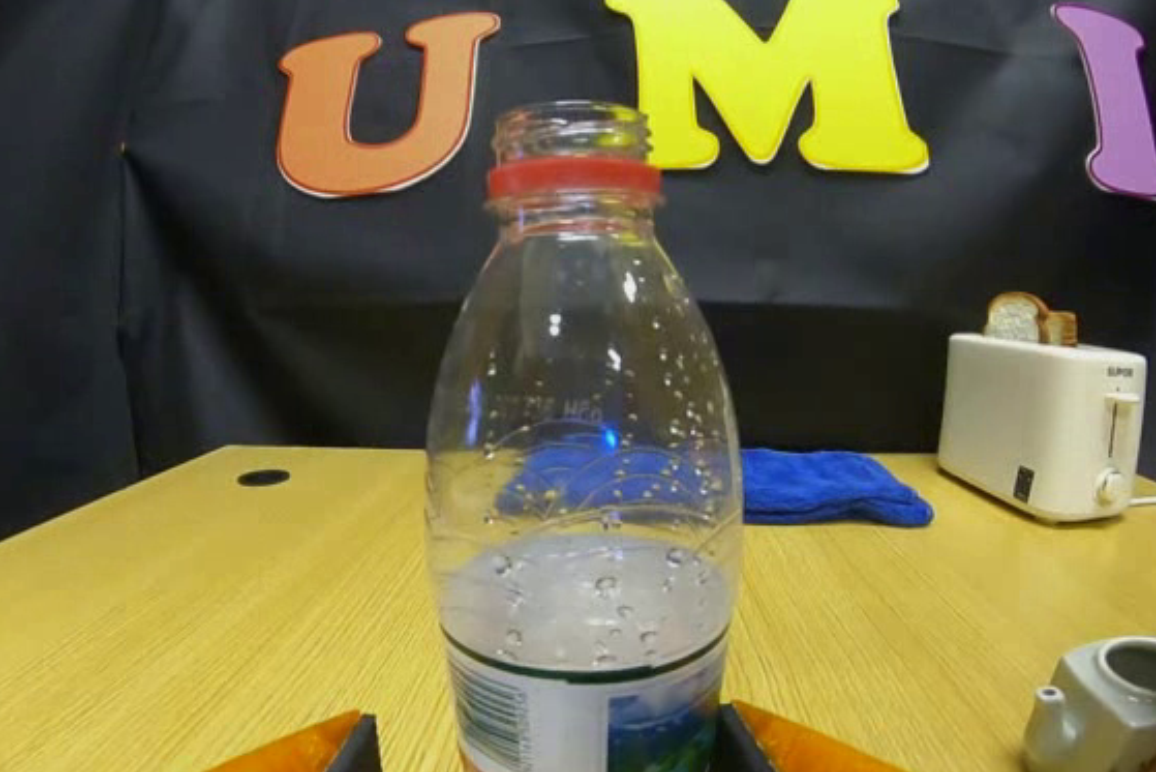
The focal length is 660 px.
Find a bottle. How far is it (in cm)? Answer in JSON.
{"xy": [580, 412], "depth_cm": 9.9}
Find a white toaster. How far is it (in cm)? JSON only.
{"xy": [1039, 402], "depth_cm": 40.8}
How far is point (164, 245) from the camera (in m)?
0.701
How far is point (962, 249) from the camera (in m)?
0.566
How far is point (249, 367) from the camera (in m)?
0.723
